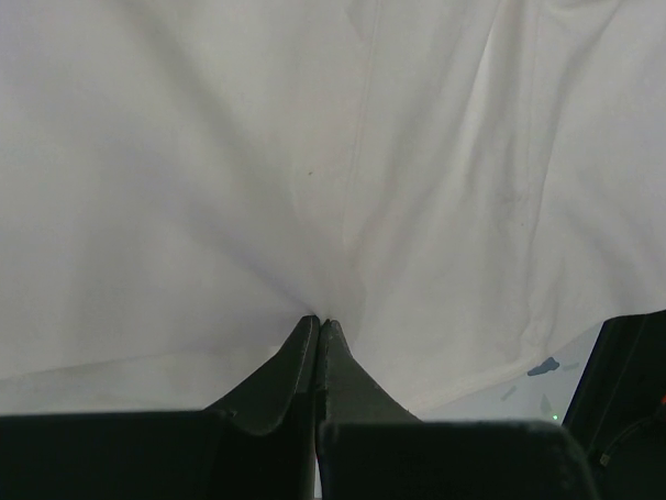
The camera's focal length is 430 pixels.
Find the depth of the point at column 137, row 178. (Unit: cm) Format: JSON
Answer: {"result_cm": 16.8}
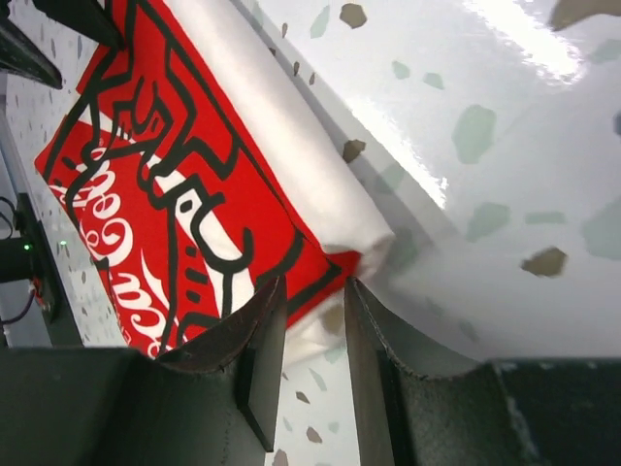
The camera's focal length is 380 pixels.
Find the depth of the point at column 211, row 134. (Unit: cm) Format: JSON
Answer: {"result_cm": 19.9}
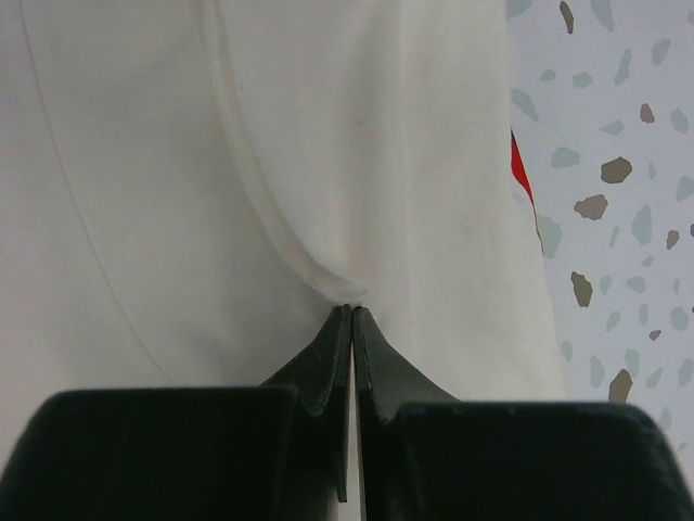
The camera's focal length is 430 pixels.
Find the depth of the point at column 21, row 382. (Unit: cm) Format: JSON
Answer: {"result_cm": 13.2}
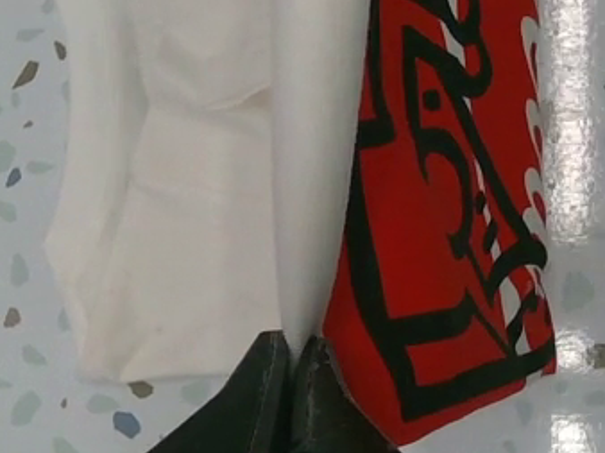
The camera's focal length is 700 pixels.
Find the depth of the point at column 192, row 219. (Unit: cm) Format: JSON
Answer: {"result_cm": 35.5}
